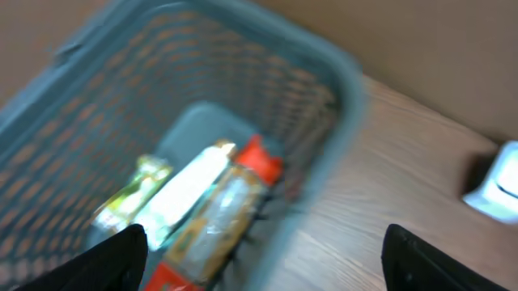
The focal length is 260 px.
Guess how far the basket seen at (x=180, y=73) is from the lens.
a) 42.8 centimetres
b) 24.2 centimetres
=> a)
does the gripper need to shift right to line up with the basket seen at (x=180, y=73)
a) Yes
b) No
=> b)
